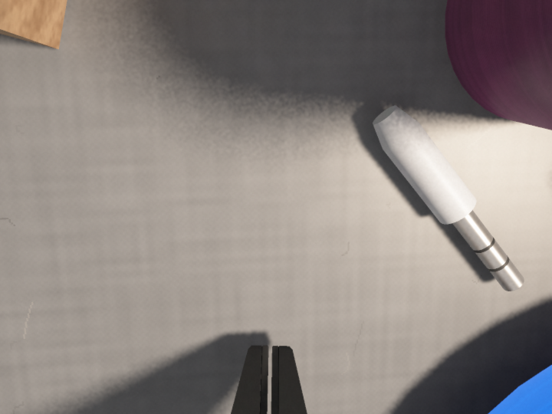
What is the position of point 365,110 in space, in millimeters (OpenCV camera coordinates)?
(24, -25, 127)

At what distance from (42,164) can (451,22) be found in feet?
0.354

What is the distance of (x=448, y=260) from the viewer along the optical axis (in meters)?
0.139

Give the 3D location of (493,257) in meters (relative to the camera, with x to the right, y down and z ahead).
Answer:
(0.059, 0.014, 0.131)

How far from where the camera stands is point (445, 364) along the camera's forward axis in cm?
14.7

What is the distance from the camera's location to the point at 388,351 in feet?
0.470

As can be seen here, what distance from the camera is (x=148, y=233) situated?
12.6cm

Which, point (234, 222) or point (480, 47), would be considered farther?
point (234, 222)

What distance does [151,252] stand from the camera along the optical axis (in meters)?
0.127

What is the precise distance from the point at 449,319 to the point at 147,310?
0.289 ft

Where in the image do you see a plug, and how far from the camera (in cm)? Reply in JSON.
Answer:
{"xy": [441, 189], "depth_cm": 12.3}

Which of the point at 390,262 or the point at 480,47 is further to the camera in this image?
the point at 390,262

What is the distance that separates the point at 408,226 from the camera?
0.444ft

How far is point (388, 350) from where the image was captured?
5.63 inches

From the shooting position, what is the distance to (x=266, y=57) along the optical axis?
0.395ft

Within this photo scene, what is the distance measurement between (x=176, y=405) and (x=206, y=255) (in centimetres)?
4.5
